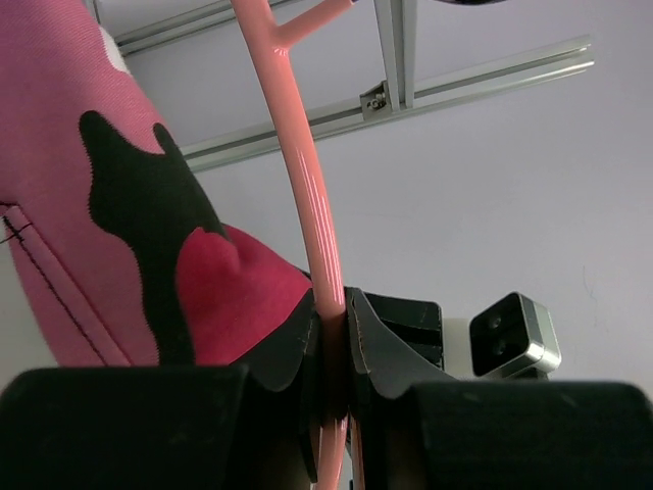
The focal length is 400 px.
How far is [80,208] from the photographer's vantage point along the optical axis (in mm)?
143

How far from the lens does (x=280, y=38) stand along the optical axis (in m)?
0.103

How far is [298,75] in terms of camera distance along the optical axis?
719mm

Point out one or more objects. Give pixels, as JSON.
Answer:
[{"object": "thin pink hanger", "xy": [304, 174]}]

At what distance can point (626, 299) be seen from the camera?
639 millimetres

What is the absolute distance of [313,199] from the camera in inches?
4.29

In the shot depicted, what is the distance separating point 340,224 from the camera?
2.357 ft

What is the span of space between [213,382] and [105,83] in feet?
0.471

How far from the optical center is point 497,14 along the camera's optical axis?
2.159 ft

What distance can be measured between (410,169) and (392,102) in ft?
0.622

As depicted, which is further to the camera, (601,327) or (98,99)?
(601,327)

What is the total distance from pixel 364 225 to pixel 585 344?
416mm

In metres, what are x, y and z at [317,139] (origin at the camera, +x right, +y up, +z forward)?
(-0.021, 0.158, 0.594)

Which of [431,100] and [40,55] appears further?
[431,100]

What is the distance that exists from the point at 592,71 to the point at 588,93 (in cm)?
3.4

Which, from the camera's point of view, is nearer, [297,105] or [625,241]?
[297,105]

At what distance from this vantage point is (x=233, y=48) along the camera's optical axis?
0.740m

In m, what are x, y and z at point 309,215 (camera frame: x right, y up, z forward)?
(-0.006, 0.008, 0.110)
